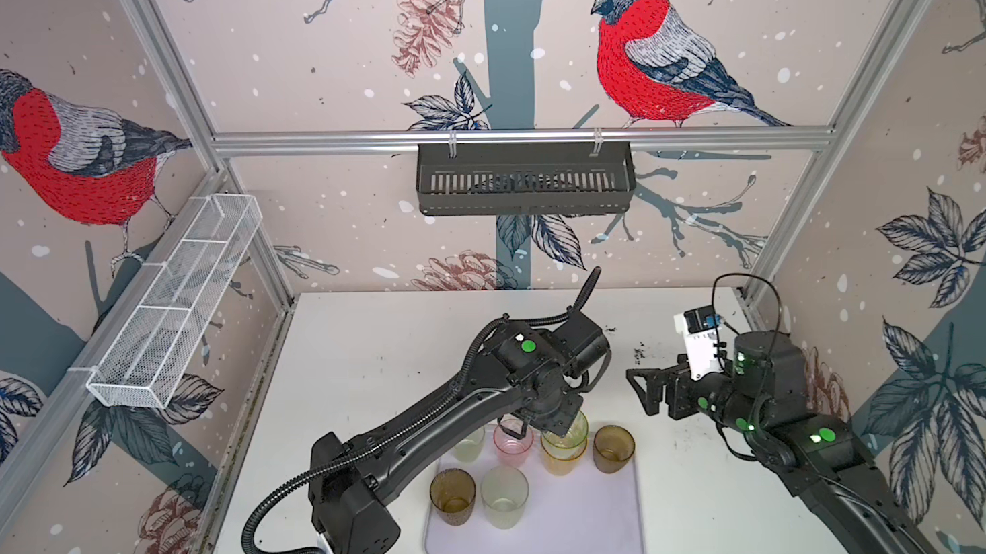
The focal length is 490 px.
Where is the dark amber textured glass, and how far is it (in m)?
(614, 446), 0.918 m
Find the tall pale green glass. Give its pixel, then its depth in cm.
(504, 487), 81.4 cm
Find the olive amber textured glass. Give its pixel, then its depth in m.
(453, 495), 0.875 m
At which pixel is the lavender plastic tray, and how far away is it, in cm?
(584, 522), 86.5 cm
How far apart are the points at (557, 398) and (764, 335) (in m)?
0.250
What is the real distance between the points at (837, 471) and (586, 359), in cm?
27.4
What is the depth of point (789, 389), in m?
0.529
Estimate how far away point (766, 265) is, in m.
1.177
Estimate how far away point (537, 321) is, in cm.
60.0
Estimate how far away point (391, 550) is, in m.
0.526
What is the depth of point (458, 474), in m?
0.828
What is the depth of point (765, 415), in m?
0.536
